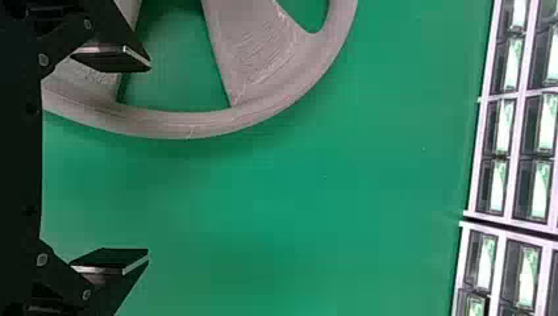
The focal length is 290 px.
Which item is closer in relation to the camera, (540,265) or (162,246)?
(162,246)

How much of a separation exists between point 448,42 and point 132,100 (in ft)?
1.247

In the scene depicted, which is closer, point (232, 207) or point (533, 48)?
point (232, 207)

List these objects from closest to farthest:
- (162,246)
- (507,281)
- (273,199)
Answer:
(162,246)
(273,199)
(507,281)

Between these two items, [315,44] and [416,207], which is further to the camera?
[416,207]

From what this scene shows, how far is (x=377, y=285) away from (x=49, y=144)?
0.352 m

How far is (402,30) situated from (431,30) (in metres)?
0.051

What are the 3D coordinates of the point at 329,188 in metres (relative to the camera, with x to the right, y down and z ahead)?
(0.052, 0.030, 0.300)

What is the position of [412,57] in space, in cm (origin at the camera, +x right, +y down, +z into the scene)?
(15.9, -12.5, 34.0)

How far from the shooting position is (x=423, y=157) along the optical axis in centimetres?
35.6

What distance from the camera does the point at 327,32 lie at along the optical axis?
281 mm

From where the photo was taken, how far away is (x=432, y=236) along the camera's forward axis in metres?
0.370

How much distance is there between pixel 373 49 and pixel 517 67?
20.7cm

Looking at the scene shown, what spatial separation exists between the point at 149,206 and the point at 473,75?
0.438 meters

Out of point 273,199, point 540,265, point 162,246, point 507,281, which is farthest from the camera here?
point 507,281

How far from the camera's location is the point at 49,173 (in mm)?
212

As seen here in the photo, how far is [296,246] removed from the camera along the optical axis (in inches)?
11.35

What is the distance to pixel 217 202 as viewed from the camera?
25.6cm

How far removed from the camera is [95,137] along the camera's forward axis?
0.727 ft

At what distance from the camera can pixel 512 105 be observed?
0.359 metres

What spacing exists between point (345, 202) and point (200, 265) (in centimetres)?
16.0

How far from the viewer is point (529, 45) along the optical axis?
351 mm

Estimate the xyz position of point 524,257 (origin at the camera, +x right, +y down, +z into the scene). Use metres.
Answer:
(0.281, 0.111, 0.325)
